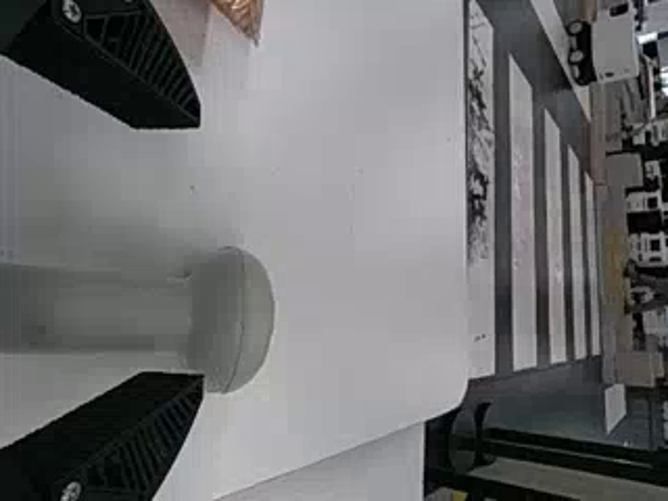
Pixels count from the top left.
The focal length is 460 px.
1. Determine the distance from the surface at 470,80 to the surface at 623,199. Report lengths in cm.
Somewhere around 565.2 cm.
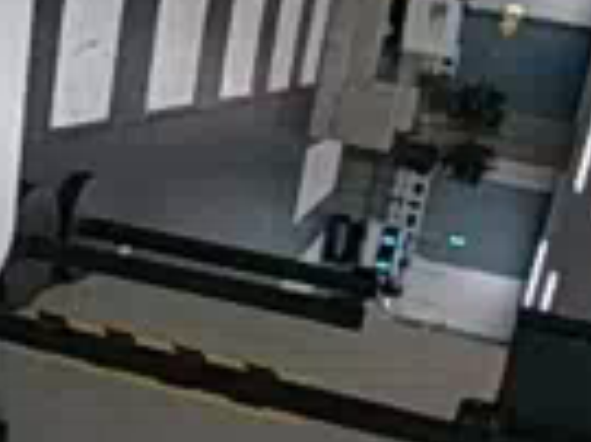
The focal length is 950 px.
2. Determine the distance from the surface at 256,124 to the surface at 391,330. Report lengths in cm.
Somewhere around 217.5 cm.
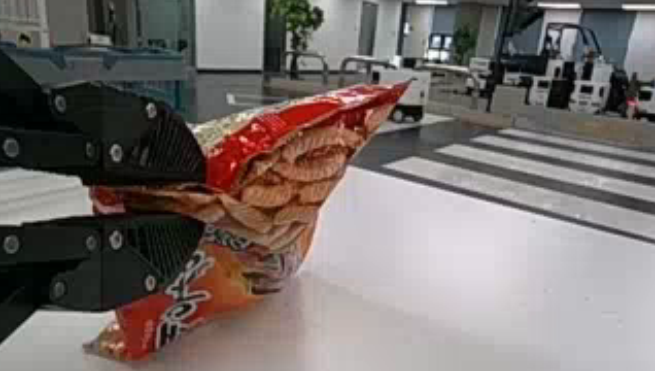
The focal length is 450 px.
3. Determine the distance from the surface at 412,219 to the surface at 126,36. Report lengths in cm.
Somewhere around 1042.0 cm.
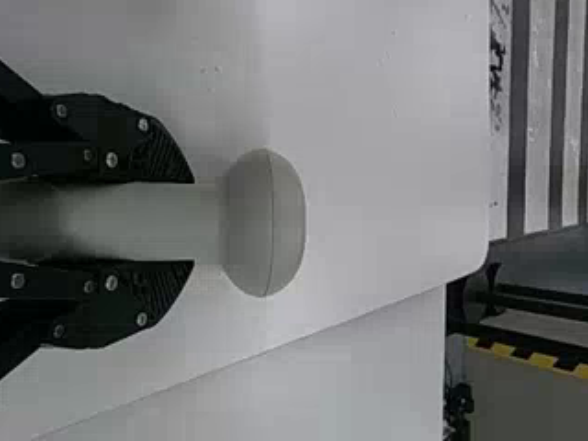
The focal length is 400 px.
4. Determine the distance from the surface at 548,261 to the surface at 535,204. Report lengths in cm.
Somewhere around 59.5 cm.
